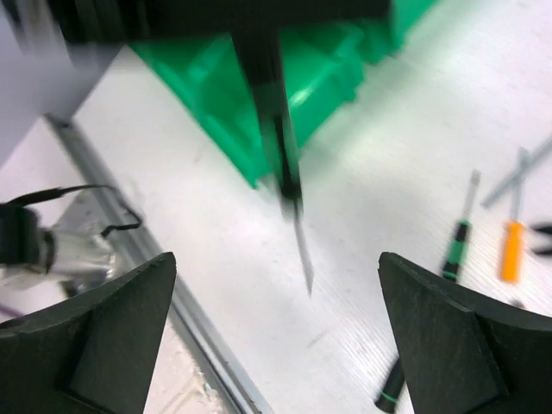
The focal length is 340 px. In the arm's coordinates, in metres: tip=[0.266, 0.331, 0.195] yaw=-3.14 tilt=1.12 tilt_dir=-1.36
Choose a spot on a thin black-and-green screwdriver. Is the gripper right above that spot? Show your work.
Thin black-and-green screwdriver: pixel (457, 250)
Spot straight below the gripper: (360, 278)
Offset right in the image ≈ 0.088 m
Offset up in the image ≈ 0.021 m
Image right, in the arm's axes = (cos(yaw), sin(yaw)) = (cos(-3.14), sin(-3.14)) = (-1.000, -0.002)
Image up, in the arm's axes = (-sin(yaw), cos(yaw)) = (0.002, -1.000)
Move = offset right × image right + offset up × image up = 0.088 × (-1.000, -0.002) + 0.021 × (0.002, -1.000) = (-0.088, -0.021) m
Target = tip + move = (0.266, 0.331) + (-0.088, -0.021) = (0.178, 0.310) m
Length of the move = √((-0.088)² + (-0.021)²) = 0.090 m
Lined up (within 0.02 m)? 0.090 ≥ 0.02, so no
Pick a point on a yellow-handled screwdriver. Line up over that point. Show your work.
Yellow-handled screwdriver: pixel (514, 228)
Spot straight below the gripper: (360, 278)
Offset right in the image ≈ 0.133 m
Offset up in the image ≈ 0.038 m
Image right, in the arm's axes = (cos(yaw), sin(yaw)) = (cos(-3.14), sin(-3.14)) = (-1.000, -0.002)
Image up, in the arm's axes = (-sin(yaw), cos(yaw)) = (0.002, -1.000)
Move = offset right × image right + offset up × image up = 0.133 × (-1.000, -0.002) + 0.038 × (0.002, -1.000) = (-0.133, -0.038) m
Target = tip + move = (0.266, 0.331) + (-0.133, -0.038) = (0.133, 0.293) m
Length of the move = √((-0.133)² + (-0.038)²) = 0.138 m
Lined up before moving (within 0.02 m)? 0.138 ≥ 0.02, so no
